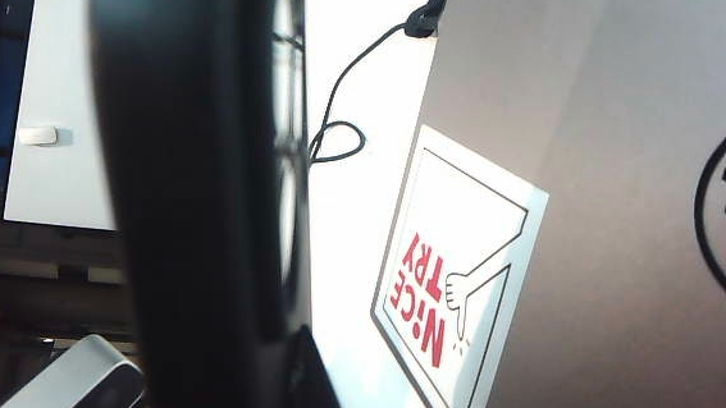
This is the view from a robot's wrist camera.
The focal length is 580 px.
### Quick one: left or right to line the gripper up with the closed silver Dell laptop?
right

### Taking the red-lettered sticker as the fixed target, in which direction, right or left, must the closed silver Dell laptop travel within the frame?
left

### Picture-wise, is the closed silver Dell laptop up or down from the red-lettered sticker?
up

